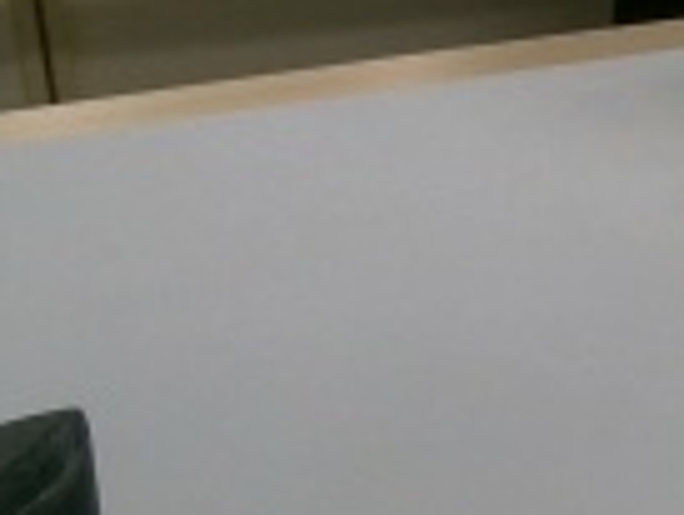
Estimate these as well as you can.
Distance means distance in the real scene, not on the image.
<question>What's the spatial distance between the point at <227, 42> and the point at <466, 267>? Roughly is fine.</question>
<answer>134 centimeters</answer>
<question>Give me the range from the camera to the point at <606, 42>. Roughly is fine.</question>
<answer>65 centimeters</answer>
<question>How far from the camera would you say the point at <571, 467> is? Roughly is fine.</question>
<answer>26 centimeters</answer>
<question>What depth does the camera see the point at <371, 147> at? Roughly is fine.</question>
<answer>44 centimeters</answer>
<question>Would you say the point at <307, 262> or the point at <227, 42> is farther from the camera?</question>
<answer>The point at <227, 42></answer>
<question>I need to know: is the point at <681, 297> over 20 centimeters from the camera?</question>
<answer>Yes</answer>
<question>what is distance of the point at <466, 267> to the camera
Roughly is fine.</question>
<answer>35 centimeters</answer>
